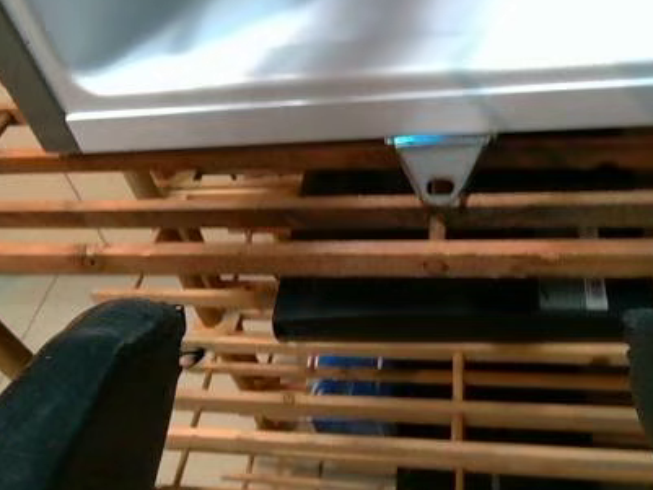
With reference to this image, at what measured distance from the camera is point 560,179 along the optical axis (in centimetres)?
31.2

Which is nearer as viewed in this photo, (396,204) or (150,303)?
(150,303)

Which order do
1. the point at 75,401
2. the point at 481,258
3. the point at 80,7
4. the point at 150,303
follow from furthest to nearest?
the point at 80,7 → the point at 481,258 → the point at 150,303 → the point at 75,401

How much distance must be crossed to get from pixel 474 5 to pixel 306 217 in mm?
131

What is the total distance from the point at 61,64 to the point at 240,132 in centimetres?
8.8

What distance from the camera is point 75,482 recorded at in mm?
64

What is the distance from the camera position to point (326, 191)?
337 millimetres

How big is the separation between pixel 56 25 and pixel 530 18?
0.708ft

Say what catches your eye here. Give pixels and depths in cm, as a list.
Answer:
- wooden slatted pallet (326,258): 28.2 cm

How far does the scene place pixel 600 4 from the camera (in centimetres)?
29.5

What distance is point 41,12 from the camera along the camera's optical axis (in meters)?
0.30

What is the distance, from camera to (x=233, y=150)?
0.34 m

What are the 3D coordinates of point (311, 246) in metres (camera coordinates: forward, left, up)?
(0.284, 0.006, -0.001)

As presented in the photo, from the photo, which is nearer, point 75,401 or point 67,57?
point 75,401

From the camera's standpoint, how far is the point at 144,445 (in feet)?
0.27

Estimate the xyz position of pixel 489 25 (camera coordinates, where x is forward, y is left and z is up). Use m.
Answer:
(0.302, -0.075, 0.101)

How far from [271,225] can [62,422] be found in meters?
0.25

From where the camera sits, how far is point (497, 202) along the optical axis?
28.4cm
